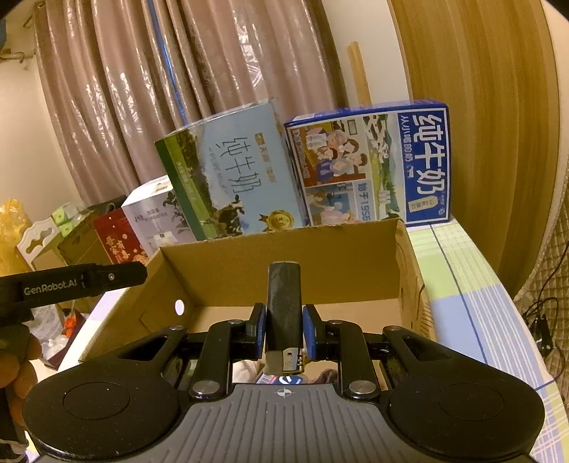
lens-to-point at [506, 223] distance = 21.3 inches
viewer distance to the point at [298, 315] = 5.3 inches
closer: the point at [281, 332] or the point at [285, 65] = the point at [281, 332]
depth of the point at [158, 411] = 1.8 inches
